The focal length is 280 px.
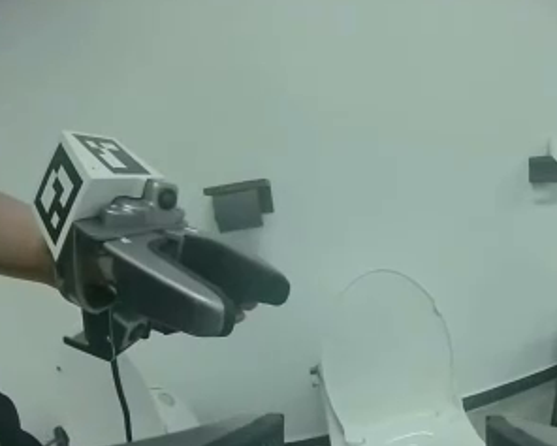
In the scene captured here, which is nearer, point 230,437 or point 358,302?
point 230,437

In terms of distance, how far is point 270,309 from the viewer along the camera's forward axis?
37.78 inches

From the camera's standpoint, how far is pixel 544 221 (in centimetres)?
79.9

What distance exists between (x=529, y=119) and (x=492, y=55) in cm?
28.1

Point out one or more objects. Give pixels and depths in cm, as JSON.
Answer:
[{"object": "lid", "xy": [390, 330], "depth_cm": 63.0}]

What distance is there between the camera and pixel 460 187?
0.845 metres

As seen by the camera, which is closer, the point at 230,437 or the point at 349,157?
the point at 230,437

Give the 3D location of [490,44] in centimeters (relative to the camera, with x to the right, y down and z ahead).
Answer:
(69.8, -70.7, 79.3)

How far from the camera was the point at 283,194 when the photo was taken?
927mm

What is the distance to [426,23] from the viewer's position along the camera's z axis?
82.4cm

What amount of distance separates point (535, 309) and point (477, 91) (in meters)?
0.929

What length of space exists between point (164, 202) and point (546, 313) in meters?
1.397

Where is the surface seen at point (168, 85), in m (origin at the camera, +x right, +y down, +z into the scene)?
(-0.373, -0.446, 0.951)

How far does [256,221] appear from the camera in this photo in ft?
2.816

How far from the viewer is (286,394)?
3.208 ft

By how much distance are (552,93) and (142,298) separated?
1.389m

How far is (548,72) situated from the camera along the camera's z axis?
0.758 m

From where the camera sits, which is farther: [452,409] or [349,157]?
[349,157]
